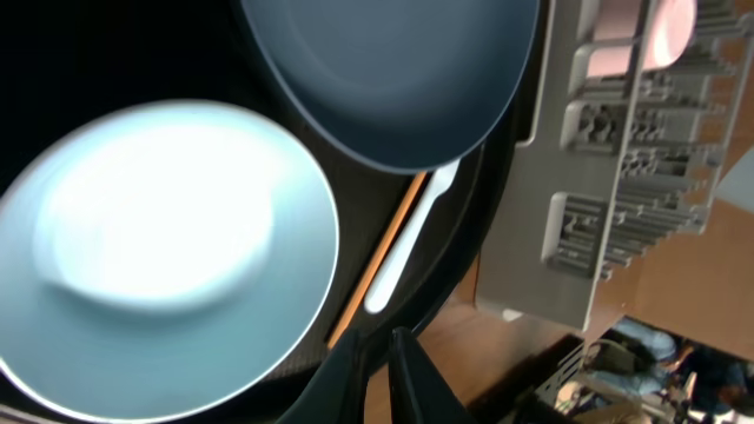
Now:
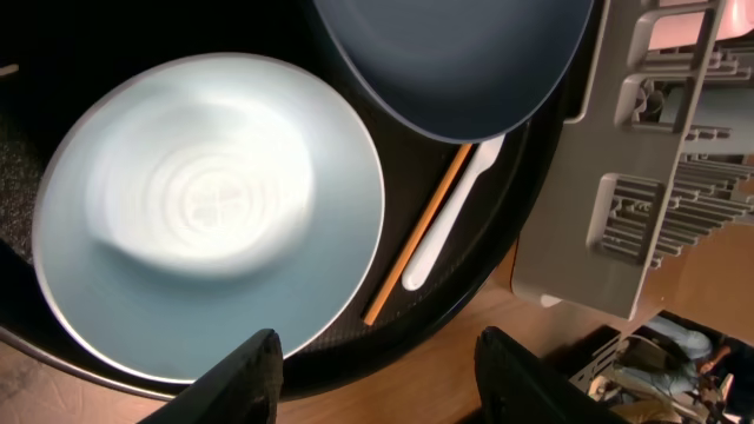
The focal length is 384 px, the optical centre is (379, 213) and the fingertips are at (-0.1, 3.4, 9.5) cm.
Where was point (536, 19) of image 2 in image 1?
[482, 52]
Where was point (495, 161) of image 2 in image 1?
[451, 185]
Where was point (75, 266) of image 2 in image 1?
[22, 311]
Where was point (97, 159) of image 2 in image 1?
[42, 206]
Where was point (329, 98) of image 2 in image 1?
[278, 138]
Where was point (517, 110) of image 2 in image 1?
[467, 138]
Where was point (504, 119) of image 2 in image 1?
[455, 146]
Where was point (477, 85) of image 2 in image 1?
[429, 114]
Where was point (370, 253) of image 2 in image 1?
[326, 283]
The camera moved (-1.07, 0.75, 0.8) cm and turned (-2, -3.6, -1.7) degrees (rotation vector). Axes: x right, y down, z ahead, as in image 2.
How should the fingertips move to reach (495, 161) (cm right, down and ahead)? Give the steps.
Match in image 1: (451, 185)
Lens distortion: small
With the camera's turn undone = (451, 185) rotated by (2, 3.6, 1.7) degrees = (478, 174)
Parallax in x = 478 - 495 = -17 px
Pixels from centre = 478 - 379 = 99 px
Depth = (focal length * move right - pixels from centre * move ahead) / parallax = (384 * (-1.07) - 99 * 0.8) / (-17) = (-410.88 - 79.2) / (-17) = -490.08 / (-17) = 28.8 cm
Right of the camera = (x - centre x) * depth / focal length = (495 - 379) * 28.8 / 384 = 8.7 cm
Down from the camera = (y - centre y) * depth / focal length = (161 - 213) * 28.8 / 384 = -3.9 cm
From the fingertips = (right, down, depth) - fingertips = (8.7, -3.9, 28.8) - (-0.1, 3.4, 9.5) = (8.8, -7.3, 19.3) cm
Would closing now pinch that exact spot? no
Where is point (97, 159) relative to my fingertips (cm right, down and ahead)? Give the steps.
Match in image 1: (42, 206)
Lens distortion: small
With the camera's turn undone = (42, 206) rotated by (2, 3.6, 1.7) degrees = (83, 184)
Parallax in y = 184 - 159 = 25 px
Pixels from centre = 184 - 213 = -29 px
Depth = (focal length * move down - pixels from centre * move ahead) / parallax = (384 * 0.75 - (-29) * 0.8) / 25 = (288 - (-23.2)) / 25 = 311.2 / 25 = 12.4 cm
Right of the camera ~ -9.3 cm
Down from the camera ~ -1.8 cm
From the fingertips = (right, down, depth) - fingertips = (-9.3, -1.8, 12.4) - (-0.1, 3.4, 9.5) = (-9.2, -5.2, 2.9) cm
Would closing now pinch that exact spot? no
